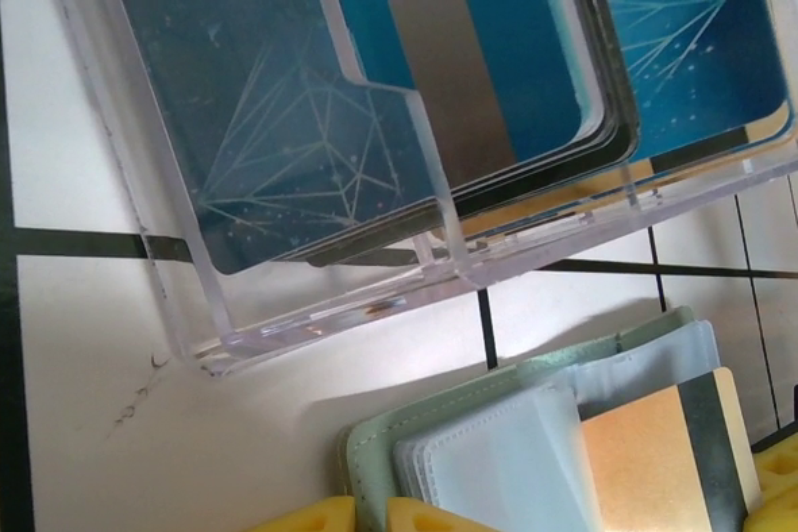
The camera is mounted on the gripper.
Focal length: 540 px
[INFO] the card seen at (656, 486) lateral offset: Right 7.4 cm
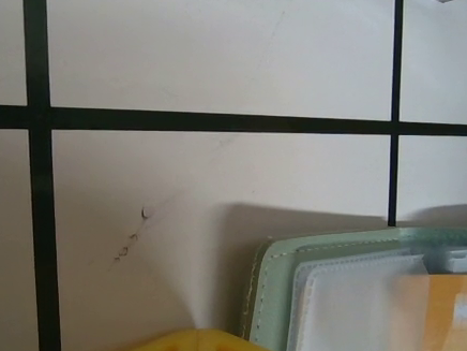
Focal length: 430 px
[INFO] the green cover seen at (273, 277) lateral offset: Right 1.8 cm
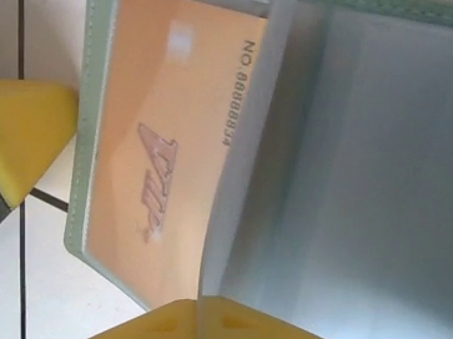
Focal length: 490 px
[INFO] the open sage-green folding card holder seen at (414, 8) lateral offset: Right 4.3 cm
